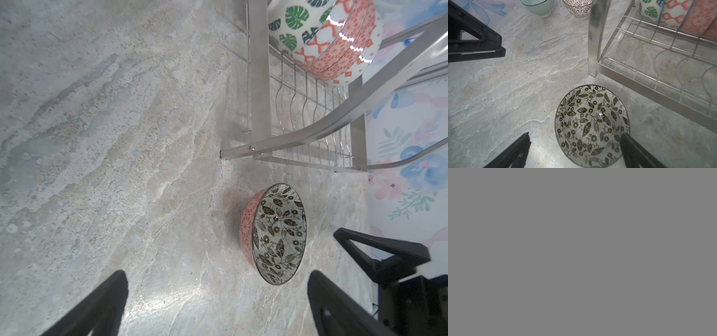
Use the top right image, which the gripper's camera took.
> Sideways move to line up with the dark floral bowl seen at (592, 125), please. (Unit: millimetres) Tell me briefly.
38 mm to the right, more or less.
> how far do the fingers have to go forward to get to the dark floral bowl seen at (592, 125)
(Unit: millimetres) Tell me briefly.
Still 79 mm.
